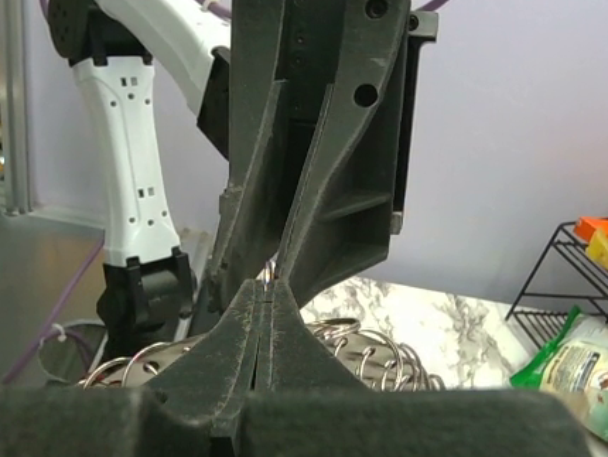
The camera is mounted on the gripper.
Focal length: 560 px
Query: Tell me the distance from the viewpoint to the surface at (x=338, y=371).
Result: 8.5 centimetres.
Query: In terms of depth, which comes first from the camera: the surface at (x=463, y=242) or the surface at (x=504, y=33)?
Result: The surface at (x=504, y=33).
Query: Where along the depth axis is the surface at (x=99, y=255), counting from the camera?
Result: 77.5 centimetres.
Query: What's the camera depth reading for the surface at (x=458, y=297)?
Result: 87.4 centimetres.
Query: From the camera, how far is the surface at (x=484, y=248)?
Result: 87.6 centimetres.
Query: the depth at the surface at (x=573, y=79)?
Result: 73.9 centimetres.
